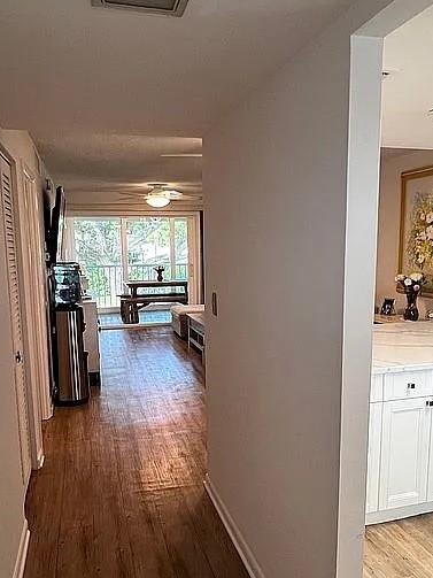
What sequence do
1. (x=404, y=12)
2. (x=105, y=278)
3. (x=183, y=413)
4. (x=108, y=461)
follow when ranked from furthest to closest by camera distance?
(x=105, y=278) > (x=183, y=413) > (x=108, y=461) > (x=404, y=12)

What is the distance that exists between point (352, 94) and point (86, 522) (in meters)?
2.56

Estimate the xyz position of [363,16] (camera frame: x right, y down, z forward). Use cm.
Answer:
(37, -68, 135)

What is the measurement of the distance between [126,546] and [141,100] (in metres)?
2.15

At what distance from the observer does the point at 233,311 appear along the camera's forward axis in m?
2.63

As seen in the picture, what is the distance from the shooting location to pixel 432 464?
9.14 feet

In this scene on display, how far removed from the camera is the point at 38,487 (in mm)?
3291

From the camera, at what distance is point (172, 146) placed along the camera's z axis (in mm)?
4264

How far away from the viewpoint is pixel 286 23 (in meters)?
1.50

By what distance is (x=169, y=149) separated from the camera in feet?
14.6

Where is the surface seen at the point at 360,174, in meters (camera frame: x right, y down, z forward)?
(0.40, -0.32, 1.48)

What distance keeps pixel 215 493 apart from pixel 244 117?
210cm

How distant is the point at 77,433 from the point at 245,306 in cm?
247

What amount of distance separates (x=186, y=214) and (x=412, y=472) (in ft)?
25.9

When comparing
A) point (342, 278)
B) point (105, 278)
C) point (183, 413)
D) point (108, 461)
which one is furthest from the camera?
point (105, 278)

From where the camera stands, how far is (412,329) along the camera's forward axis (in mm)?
3654

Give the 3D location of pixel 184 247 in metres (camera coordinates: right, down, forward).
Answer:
(-0.65, -0.82, 10.61)

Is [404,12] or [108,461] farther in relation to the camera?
[108,461]

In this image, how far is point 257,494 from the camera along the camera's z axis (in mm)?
2303

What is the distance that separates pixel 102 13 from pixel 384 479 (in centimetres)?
247

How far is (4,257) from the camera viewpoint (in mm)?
2621

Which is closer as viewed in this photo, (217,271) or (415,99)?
(415,99)

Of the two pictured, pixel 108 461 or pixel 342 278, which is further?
pixel 108 461
